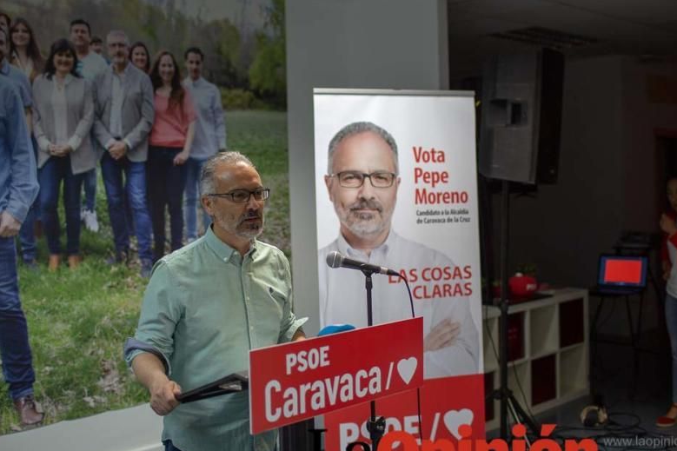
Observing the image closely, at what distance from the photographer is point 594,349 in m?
6.98

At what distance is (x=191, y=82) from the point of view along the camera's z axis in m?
4.54

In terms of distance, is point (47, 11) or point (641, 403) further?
point (641, 403)

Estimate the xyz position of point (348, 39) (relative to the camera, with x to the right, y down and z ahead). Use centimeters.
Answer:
(7, -128, 524)

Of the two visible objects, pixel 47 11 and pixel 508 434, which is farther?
pixel 508 434

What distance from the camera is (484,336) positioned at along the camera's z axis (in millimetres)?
4847

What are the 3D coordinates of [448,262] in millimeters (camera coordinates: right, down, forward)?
(565, 191, 3938)

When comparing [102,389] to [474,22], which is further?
[474,22]

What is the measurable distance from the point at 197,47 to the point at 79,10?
73 centimetres

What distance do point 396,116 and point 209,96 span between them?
1332mm

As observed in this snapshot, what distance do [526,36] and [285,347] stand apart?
18.0ft

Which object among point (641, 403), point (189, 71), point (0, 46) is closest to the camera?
point (0, 46)

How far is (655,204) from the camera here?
8.19 meters

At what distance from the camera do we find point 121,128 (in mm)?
4281

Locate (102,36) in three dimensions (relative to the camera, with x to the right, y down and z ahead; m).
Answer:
(-1.29, -1.03, 4.15)

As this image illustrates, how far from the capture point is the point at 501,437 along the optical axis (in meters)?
4.31

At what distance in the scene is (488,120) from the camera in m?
4.25

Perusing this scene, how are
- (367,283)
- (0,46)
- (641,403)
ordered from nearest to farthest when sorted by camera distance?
(367,283) < (0,46) < (641,403)

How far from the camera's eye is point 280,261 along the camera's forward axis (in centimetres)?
239

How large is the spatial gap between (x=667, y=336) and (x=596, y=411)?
2852 mm

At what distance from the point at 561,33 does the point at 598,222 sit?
2176 mm

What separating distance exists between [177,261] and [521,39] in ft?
17.7

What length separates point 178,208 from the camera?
178 inches
